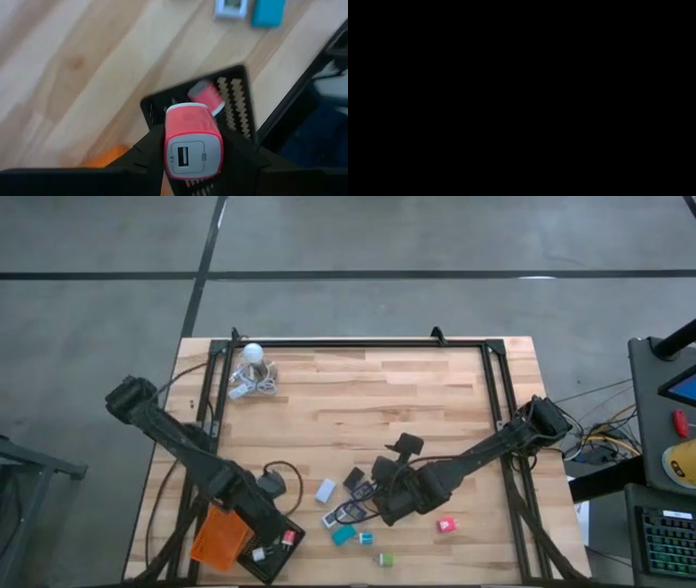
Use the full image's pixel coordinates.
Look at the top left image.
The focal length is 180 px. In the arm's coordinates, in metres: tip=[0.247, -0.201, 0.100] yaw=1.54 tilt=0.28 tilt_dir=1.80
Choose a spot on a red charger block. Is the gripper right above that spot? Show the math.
Red charger block: at (191, 141)
Where the gripper would land: (191, 130)
Offset right in the picture ~ -0.009 m
Offset up in the picture ~ 0.008 m, ignoring height (the point only appears below the landing spot because of the viewpoint)
Picture right, in the arm's axes = (cos(yaw), sin(yaw)) = (cos(1.54), sin(1.54)) = (0.031, 1.000)
Picture up, in the arm's axes = (-sin(yaw), cos(yaw)) = (-1.000, 0.031)
Move = offset right * picture right + offset up * picture up = -0.009 * (0.031, 1.000) + 0.008 * (-1.000, 0.031) = (-0.008, -0.009) m
New position = tip + move = (0.247, -0.201) + (-0.008, -0.009) = (0.239, -0.210) m
Length of the move = sqrt((-0.008)**2 + (-0.009)**2) = 0.012 m
Lined up (within 0.02 m)? 0.012 < 0.02, so yes
